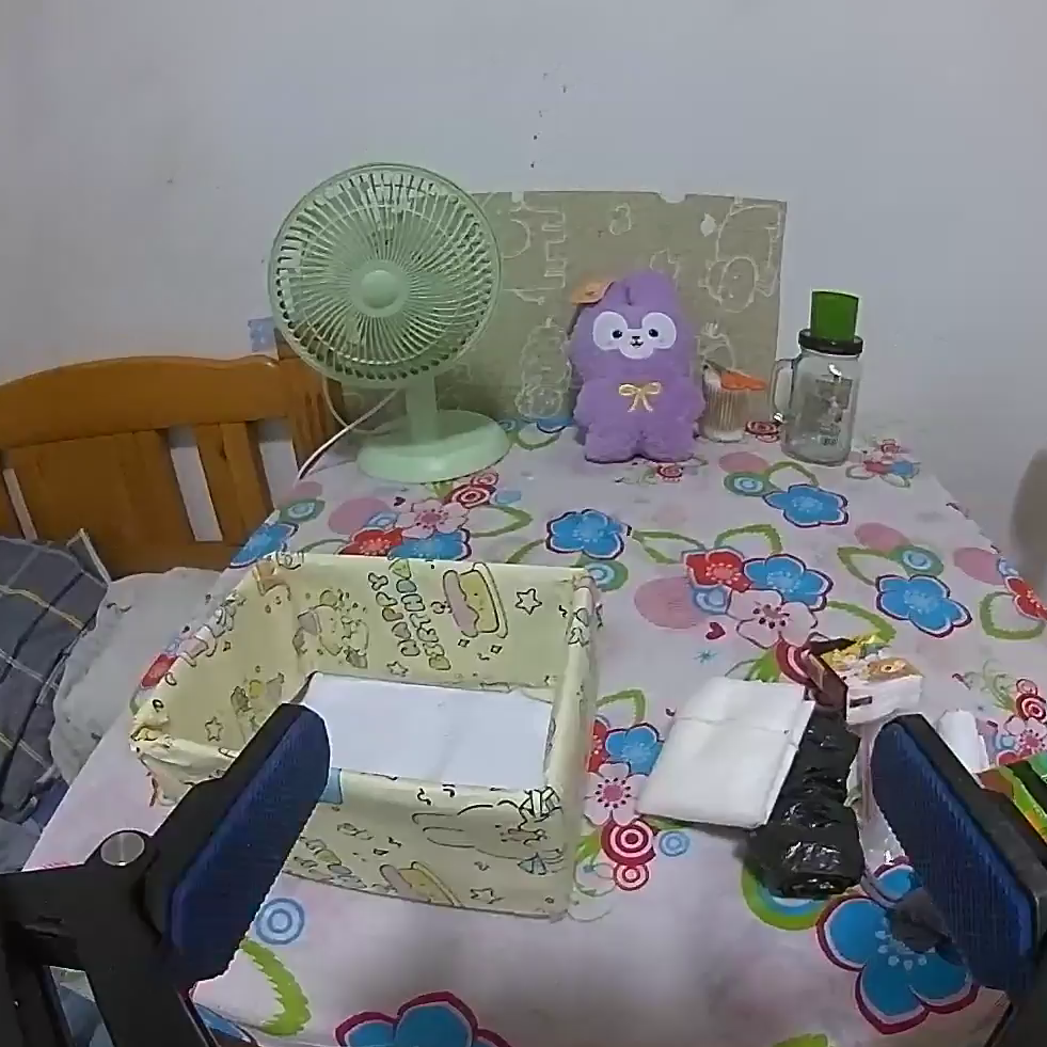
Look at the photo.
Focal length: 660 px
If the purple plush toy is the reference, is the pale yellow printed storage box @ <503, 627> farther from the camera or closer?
closer

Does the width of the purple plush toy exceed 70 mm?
yep

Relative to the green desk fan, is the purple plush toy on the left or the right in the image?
right

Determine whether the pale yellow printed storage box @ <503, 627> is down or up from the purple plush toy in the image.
down

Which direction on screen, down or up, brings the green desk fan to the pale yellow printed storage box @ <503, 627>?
down

